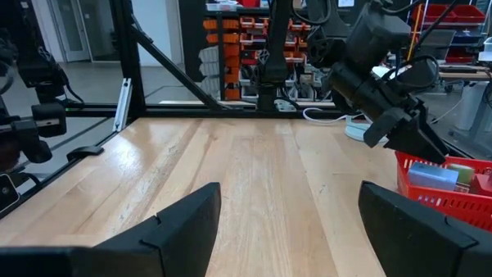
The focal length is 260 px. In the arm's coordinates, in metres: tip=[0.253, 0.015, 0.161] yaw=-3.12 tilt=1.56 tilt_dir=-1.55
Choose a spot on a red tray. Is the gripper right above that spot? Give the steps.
Red tray: at (471, 207)
Spot straight below the gripper: below the picture
Error right in the picture: about 0.234 m
Error up in the picture: about 0.165 m
Picture right, in the arm's axes = (cos(yaw), sin(yaw)) = (cos(-3.12), sin(-3.12)) = (-1.000, -0.022)
Picture up, in the arm's axes = (-sin(yaw), cos(yaw)) = (0.022, -1.000)
Move = error right * picture right + error up * picture up = 0.234 * (-1.000, -0.022) + 0.165 * (0.022, -1.000) = (-0.230, -0.170) m
Goal = tip + move = (0.253, 0.015) + (-0.230, -0.170) = (0.023, -0.155) m
Distance to move = sqrt((-0.230)^2 + (-0.170)^2) = 0.286 m
Lined up (within 0.02 m)? 0.286 >= 0.02, so no
